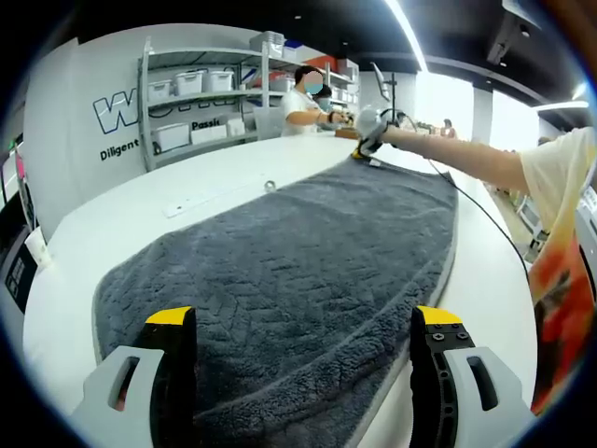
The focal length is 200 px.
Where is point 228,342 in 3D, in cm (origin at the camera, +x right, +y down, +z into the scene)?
(-5.3, 8.5, 11.7)

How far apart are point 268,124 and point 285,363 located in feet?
6.053

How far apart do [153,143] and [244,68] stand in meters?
1.804

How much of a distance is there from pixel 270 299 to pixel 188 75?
7.221 ft

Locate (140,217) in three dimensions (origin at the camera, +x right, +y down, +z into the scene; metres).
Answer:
(-0.333, -0.015, 0.307)

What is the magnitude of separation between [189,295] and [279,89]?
10.290 ft

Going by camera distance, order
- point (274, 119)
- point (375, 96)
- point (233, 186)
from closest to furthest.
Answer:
point (233, 186)
point (274, 119)
point (375, 96)

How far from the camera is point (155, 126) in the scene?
168.5 cm

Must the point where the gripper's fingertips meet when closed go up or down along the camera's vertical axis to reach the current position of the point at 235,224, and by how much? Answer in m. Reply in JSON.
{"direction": "up", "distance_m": 0.050}

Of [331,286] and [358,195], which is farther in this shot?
[358,195]

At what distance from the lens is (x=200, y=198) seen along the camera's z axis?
0.369 meters

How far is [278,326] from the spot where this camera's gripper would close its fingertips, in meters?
0.030

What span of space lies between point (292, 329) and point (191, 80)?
2233mm

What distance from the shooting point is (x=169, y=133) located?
1604 mm

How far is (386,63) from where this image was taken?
12.123ft

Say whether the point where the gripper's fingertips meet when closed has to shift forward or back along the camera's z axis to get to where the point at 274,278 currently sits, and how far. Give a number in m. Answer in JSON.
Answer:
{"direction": "forward", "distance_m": 0.052}

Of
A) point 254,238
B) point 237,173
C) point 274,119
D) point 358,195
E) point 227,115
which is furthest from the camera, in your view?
point 227,115

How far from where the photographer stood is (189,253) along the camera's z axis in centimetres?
20.6

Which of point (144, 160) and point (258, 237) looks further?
point (144, 160)

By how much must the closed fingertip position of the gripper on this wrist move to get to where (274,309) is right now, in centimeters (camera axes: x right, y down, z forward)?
(-1.9, 1.7, 2.1)

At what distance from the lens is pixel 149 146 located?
4.498 ft

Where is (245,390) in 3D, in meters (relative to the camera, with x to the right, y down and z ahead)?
(-0.036, 0.107, 0.090)

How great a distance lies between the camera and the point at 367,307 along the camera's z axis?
0.493 feet

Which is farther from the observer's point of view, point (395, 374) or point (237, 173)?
point (237, 173)

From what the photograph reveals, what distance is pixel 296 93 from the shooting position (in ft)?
4.510

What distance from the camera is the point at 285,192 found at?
36.6cm

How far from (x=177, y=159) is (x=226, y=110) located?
3.584ft
